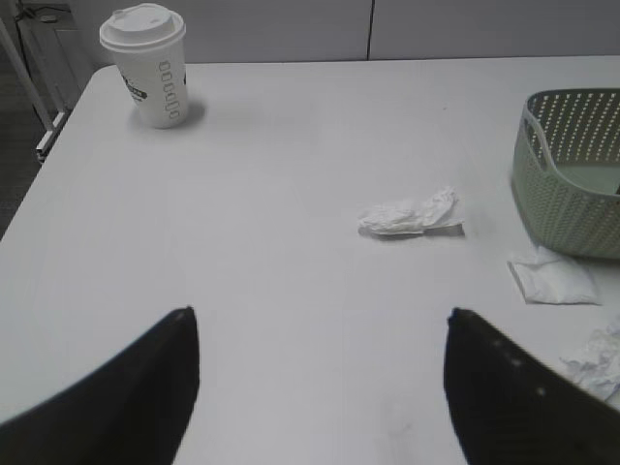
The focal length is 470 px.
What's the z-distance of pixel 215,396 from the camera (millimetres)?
348
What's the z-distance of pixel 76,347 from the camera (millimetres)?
375
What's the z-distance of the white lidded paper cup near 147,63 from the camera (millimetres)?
504
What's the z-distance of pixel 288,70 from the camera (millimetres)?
678
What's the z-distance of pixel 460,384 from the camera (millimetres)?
108
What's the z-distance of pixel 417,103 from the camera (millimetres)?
624
